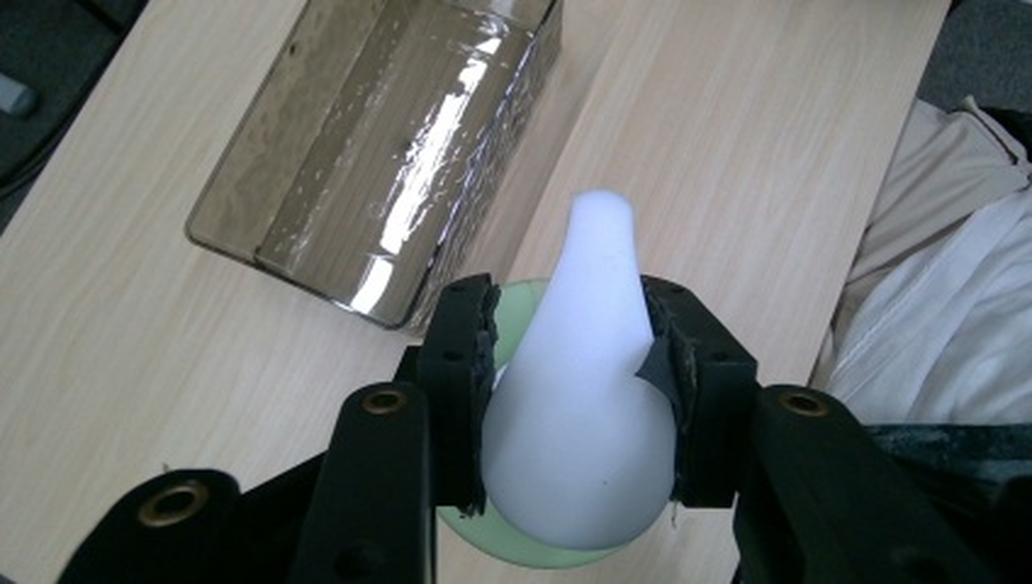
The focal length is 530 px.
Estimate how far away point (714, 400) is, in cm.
7.7
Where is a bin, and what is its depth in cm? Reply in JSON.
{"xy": [378, 147], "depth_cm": 40.7}
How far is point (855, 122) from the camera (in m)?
0.390
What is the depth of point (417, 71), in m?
0.417
